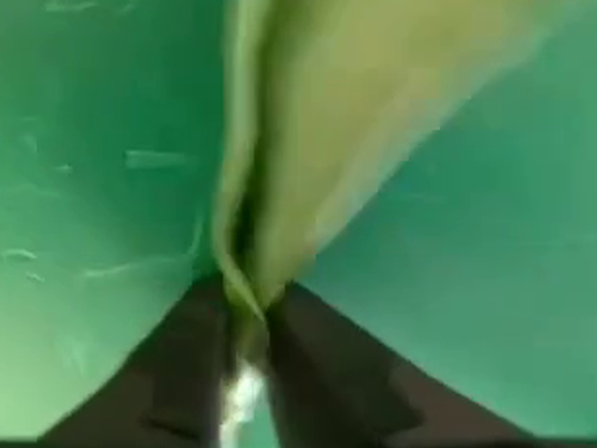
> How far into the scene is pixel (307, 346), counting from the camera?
It's 0.080 m away.
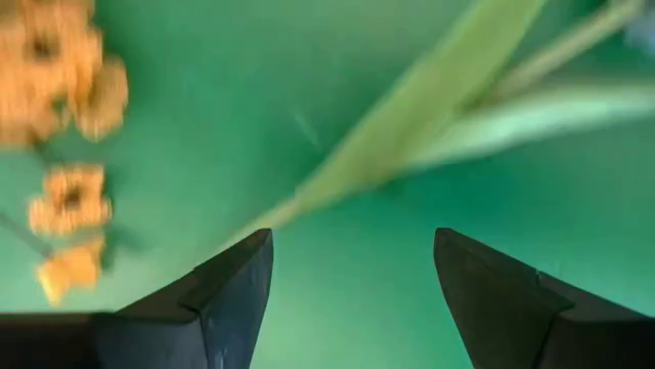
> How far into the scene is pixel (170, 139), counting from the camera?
It's 0.136 m away.
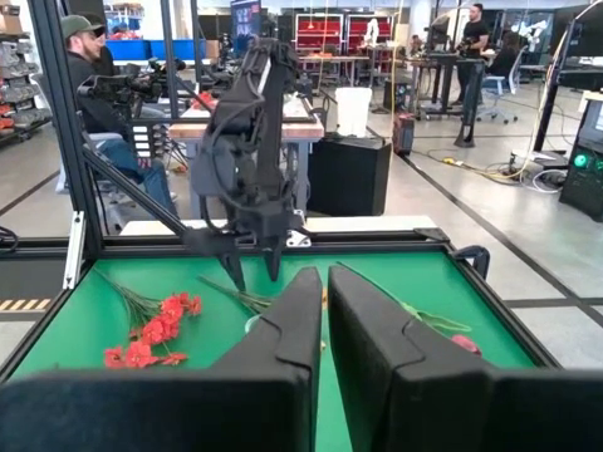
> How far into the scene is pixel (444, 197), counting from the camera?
It's 3.407 m away.
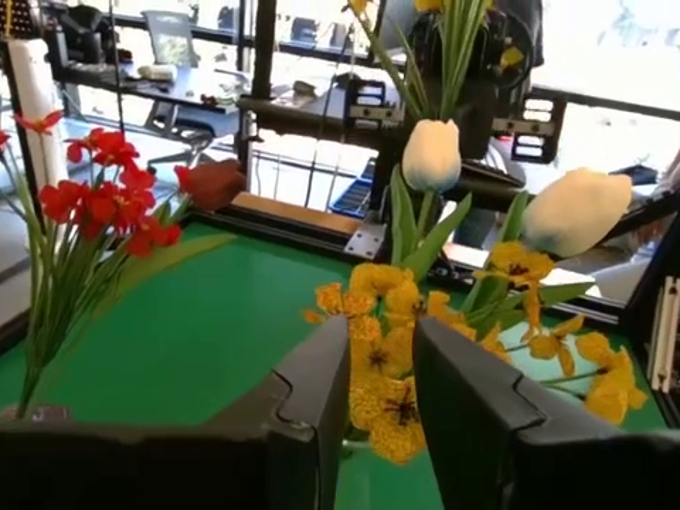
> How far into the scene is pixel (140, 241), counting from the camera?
It's 0.323 m away.
